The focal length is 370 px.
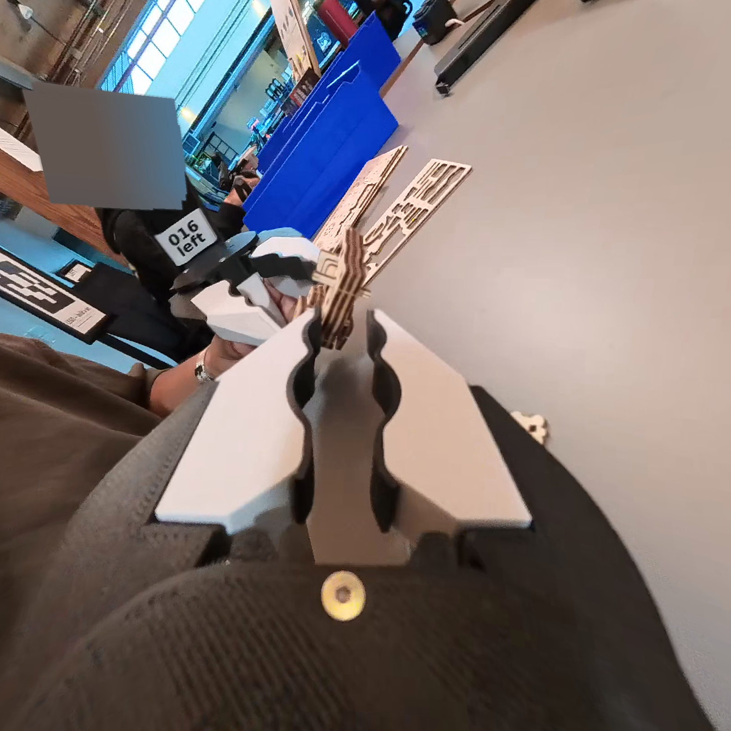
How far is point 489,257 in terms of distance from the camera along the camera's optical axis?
0.242 meters

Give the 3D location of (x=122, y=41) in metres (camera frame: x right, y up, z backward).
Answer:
(-3.060, 4.086, -4.182)

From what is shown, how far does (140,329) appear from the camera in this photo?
3.890 ft

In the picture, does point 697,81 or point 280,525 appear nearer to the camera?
point 280,525

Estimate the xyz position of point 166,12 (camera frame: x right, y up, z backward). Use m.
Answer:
(-2.683, 4.763, -4.494)

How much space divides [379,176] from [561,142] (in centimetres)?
26.5

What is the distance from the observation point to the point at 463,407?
0.290ft

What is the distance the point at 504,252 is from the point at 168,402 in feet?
1.100

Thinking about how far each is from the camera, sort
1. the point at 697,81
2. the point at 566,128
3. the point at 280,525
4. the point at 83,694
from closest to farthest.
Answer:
the point at 83,694, the point at 280,525, the point at 697,81, the point at 566,128

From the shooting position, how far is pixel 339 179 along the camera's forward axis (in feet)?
1.836

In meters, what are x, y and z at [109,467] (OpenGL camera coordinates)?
(-0.186, -0.073, -0.259)

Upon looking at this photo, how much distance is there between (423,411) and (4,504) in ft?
0.859

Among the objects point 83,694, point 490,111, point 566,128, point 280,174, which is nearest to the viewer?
point 83,694

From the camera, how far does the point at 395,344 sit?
0.358ft

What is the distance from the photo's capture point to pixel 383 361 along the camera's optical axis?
10.3 centimetres

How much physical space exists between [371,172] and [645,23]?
1.030 feet

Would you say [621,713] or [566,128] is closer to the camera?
[621,713]

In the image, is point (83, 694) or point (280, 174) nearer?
point (83, 694)

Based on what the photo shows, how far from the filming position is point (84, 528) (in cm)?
6.1

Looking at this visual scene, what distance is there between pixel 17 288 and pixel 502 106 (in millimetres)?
931

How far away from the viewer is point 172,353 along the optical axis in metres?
1.196

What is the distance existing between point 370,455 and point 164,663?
19.1 centimetres

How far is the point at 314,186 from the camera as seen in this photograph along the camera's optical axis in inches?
21.74
